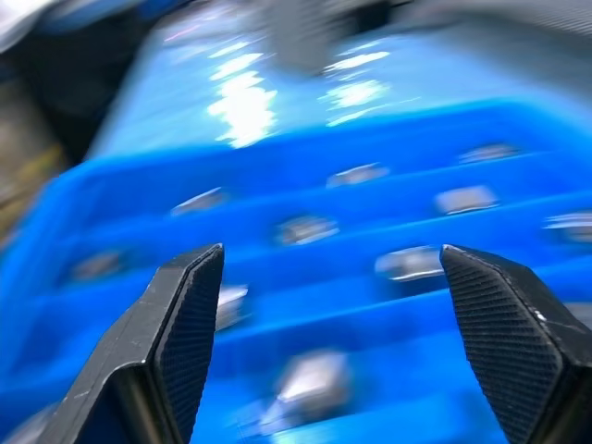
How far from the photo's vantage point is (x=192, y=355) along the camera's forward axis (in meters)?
0.074

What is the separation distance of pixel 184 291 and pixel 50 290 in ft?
0.483

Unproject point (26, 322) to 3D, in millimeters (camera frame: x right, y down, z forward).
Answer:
(-118, 45, 161)

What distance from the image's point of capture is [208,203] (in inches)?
9.31

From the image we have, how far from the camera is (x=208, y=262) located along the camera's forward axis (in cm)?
8.8

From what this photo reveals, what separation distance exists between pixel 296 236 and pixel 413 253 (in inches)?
2.49

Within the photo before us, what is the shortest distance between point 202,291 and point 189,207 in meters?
0.162

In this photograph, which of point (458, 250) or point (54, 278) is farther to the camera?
point (54, 278)

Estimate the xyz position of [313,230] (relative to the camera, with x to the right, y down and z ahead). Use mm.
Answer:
(13, 5, 208)

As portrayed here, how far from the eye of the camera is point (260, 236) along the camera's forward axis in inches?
8.47

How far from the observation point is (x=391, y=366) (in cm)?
14.7

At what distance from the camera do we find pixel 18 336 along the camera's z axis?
0.508ft

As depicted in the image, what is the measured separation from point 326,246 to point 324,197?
3.7cm

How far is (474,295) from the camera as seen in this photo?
3.40 inches

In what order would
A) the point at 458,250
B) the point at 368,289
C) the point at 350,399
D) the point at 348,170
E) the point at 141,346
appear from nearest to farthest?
the point at 141,346, the point at 458,250, the point at 350,399, the point at 368,289, the point at 348,170

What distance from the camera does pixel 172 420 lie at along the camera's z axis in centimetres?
6.4

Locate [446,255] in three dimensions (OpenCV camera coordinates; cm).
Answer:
(4.4, 0.9, 10.2)

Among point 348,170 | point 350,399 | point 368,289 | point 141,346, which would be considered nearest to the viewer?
point 141,346

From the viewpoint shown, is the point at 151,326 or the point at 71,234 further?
the point at 71,234

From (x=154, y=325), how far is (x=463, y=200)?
7.78 inches

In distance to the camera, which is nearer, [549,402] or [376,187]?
[549,402]

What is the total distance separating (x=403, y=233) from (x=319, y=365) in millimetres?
83

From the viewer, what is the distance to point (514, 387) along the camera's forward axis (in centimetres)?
7.0
